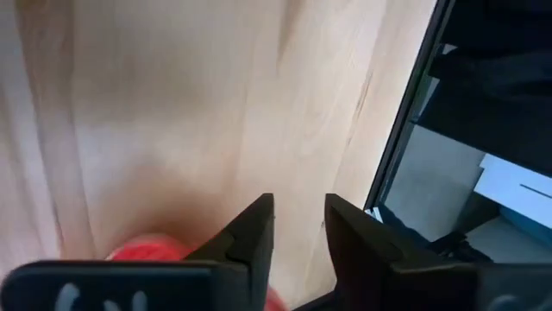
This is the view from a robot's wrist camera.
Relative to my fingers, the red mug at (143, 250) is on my left.
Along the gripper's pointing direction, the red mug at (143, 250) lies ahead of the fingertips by 2.7 centimeters.
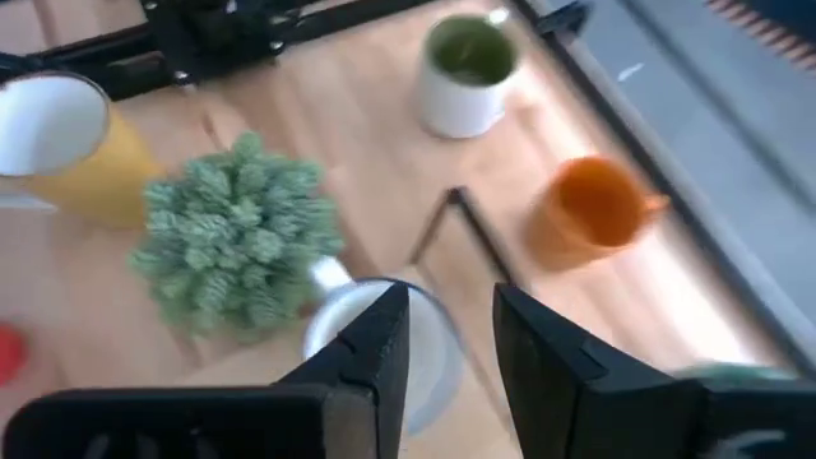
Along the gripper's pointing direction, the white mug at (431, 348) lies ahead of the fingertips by 10.2 centimeters.
